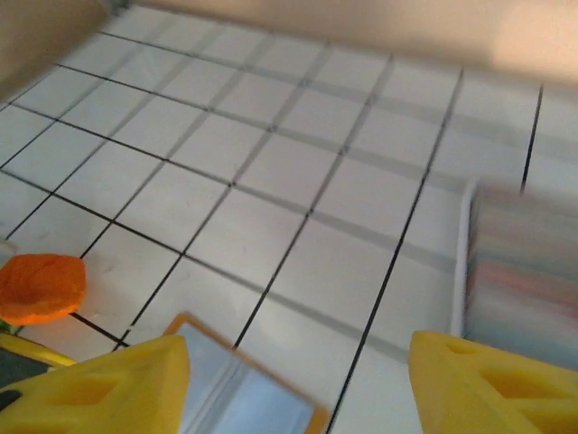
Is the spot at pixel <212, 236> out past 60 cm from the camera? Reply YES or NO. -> NO
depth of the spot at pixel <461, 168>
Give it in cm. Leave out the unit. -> 40.4
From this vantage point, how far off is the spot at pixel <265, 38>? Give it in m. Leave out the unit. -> 0.578
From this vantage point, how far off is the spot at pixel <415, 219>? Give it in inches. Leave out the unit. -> 14.7
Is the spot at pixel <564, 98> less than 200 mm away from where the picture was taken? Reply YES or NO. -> NO
